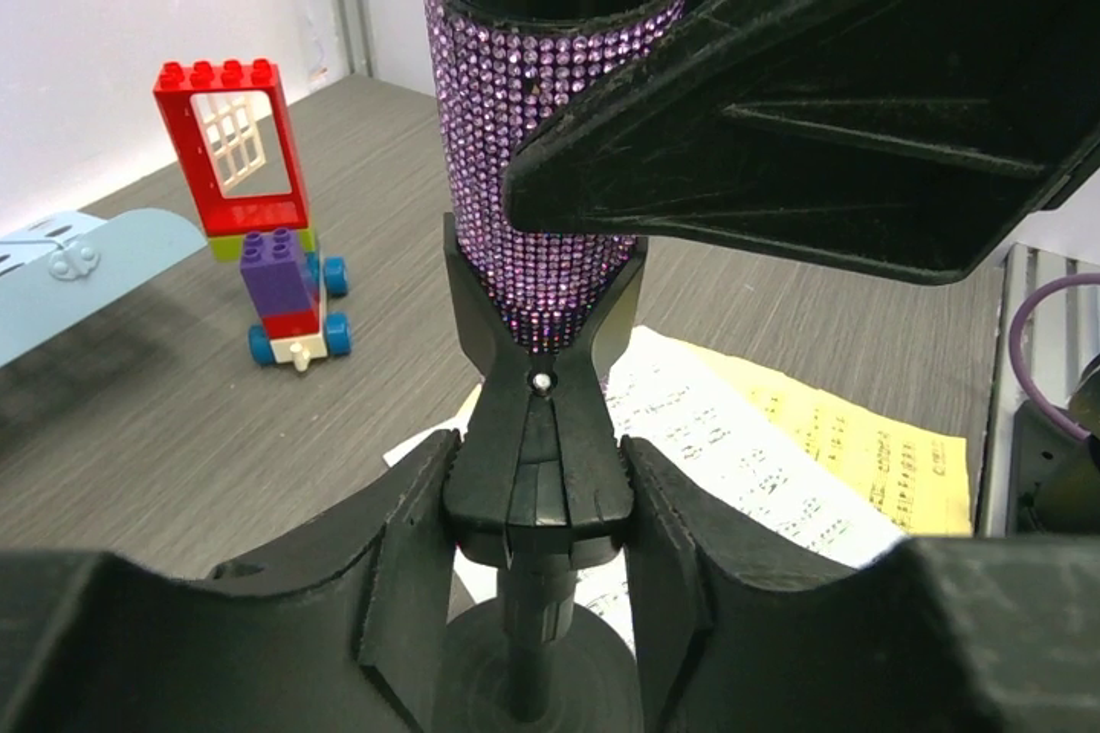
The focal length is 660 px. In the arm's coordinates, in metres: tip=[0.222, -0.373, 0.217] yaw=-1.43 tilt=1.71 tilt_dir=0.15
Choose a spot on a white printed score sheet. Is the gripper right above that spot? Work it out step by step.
White printed score sheet: at (677, 408)
Spot straight below the gripper: (538, 449)
Gap right in the picture ~ 0.089 m
Gap up in the picture ~ 0.198 m
Picture right, in the arm's axes = (cos(yaw), sin(yaw)) = (cos(-1.43), sin(-1.43)) = (0.140, -0.990)
Picture up, in the arm's axes = (-sin(yaw), cos(yaw)) = (0.990, 0.140)
Move = gap right * picture right + gap up * picture up = 0.089 * (0.140, -0.990) + 0.198 * (0.990, 0.140) = (0.208, -0.060) m
Goal = tip + move = (0.222, -0.373) + (0.208, -0.060) = (0.430, -0.433) m
Distance to move = sqrt(0.208**2 + (-0.060)**2) = 0.216 m
Lined up (within 0.02 m)? 0.216 >= 0.02, so no
